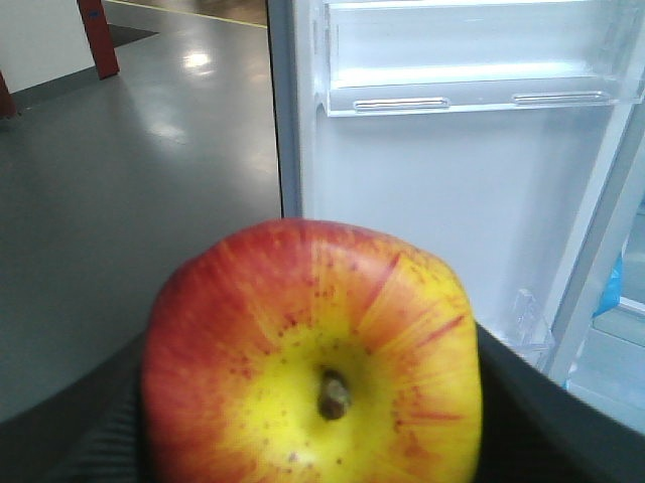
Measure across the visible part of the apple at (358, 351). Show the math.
Actual size ≈ 5.9 cm
Opposite edges: (145, 351), (477, 351)
Size in pixels = 477 − 145 = 332 px
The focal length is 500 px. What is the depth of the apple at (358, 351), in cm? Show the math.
Distance = focal length × actual size ÷ size in pixels = 500 × 5.9 ÷ 332 = 8.9 cm
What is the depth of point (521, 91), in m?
0.440
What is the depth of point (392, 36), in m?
0.457
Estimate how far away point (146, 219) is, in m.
2.192
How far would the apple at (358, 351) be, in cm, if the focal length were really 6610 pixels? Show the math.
Distance = focal length × actual size ÷ size in pixels = 6610 × 5.9 ÷ 332 = 117.5 cm
